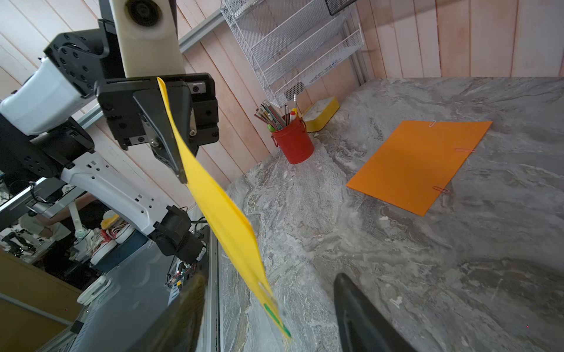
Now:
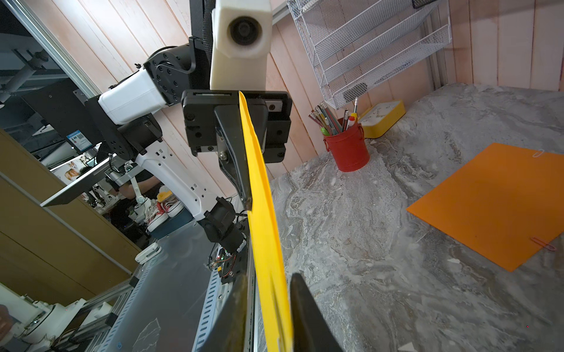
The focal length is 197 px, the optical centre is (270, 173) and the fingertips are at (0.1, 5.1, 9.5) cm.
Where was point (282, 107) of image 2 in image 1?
[206, 88]
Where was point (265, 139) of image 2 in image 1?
[194, 119]
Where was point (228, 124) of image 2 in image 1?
[150, 107]
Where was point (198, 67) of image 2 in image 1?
[113, 52]
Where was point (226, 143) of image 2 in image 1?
[152, 126]
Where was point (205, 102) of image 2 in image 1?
[121, 89]
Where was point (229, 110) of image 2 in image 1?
[149, 94]
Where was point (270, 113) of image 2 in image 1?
[195, 94]
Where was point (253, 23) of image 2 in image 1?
[151, 3]
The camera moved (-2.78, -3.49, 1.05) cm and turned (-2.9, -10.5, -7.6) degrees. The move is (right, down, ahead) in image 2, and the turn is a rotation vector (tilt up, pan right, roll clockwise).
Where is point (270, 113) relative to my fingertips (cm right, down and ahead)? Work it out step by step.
In image 1: (195, 94)
Lens distortion: small
Without the rotation = (195, 94) rotated by (2.9, 10.5, 7.6) degrees = (244, 79)
Disparity in y = 79 - 113 = -34 px
Pixels from centre = 79 - 173 = -94 px
Depth = (focal length * move down - pixels from centre * move ahead) / disparity = (197 * (-3.49) - (-94) * 1.05) / (-34) = (-687.53 - (-98.7)) / (-34) = -588.83 / (-34) = 17.3 cm
Right of the camera: about 0.0 cm
Down from the camera: about -4.9 cm
From the fingertips = (right, down, depth) - fingertips = (0.0, -4.9, 17.3) - (0.1, 5.1, 9.5) = (-0.1, -10.0, 7.8) cm
Between the fingers? no
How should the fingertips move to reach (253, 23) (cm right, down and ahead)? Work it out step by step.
In image 1: (151, 3)
Lens distortion: small
Without the rotation = (151, 3) rotated by (2.9, 10.5, 7.6) degrees = (214, -12)
Disparity in x = 214 - 253 = -39 px
Pixels from centre = 214 - 270 = -56 px
Depth = (focal length * move right - pixels from centre * move ahead) / disparity = (197 * (-2.78) - (-56) * 1.05) / (-39) = (-547.66 - (-58.8)) / (-39) = -488.86 / (-39) = 12.5 cm
Right of the camera: about -1.1 cm
Down from the camera: about -8.9 cm
From the fingertips = (right, down, depth) - fingertips = (-1.1, -8.9, 12.5) - (0.1, 5.1, 9.5) = (-1.2, -14.0, 3.0) cm
Between the fingers? no
